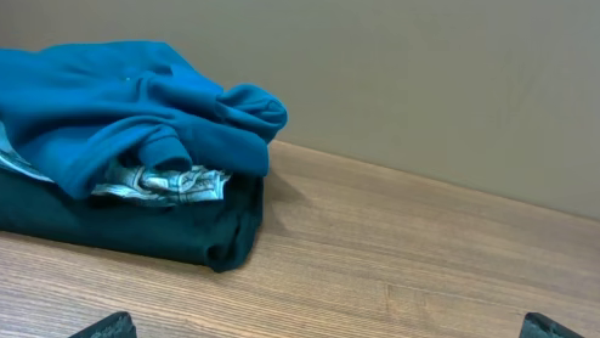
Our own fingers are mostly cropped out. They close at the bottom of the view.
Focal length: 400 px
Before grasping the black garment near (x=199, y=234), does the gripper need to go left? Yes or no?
yes
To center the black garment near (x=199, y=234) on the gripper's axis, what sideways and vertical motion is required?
You'd move 4.4 in to the left and 4.2 in down.
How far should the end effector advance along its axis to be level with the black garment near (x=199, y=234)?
Looks like 8.4 in.
